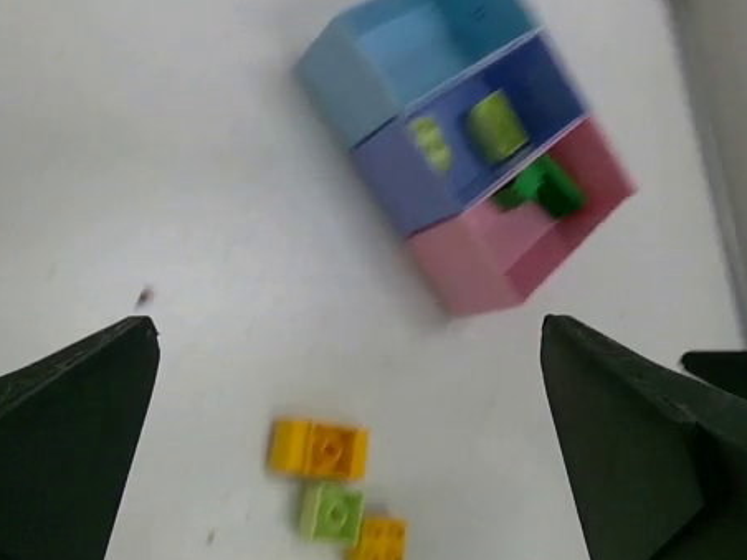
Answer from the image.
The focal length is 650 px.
The range from the camera to the green square brick near column 329, row 517 is fifteen inches.
